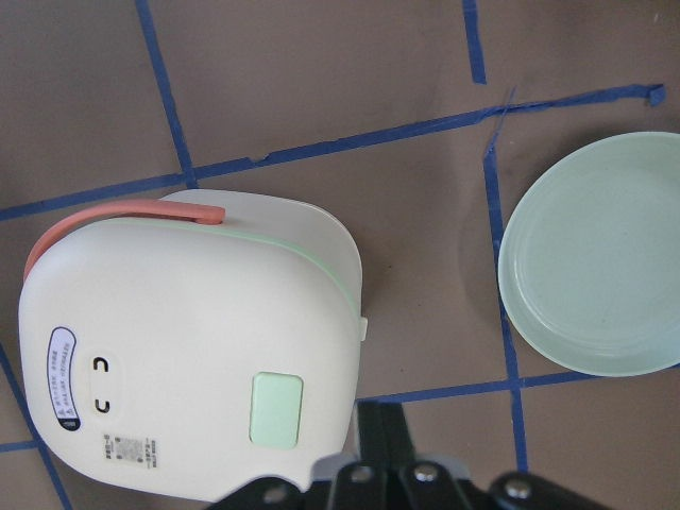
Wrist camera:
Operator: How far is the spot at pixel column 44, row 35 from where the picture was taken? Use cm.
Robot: Roughly 38.6 cm.
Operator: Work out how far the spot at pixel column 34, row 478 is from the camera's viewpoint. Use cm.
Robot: Approximately 53.1 cm.
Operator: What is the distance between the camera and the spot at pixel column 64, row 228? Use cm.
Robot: Estimated at 28.1 cm.
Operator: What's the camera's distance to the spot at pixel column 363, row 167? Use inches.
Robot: About 15.7 in from the camera.
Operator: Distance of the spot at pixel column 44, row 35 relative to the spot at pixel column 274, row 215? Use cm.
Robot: About 24.9 cm, straight-line.
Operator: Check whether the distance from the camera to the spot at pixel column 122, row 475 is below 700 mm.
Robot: yes
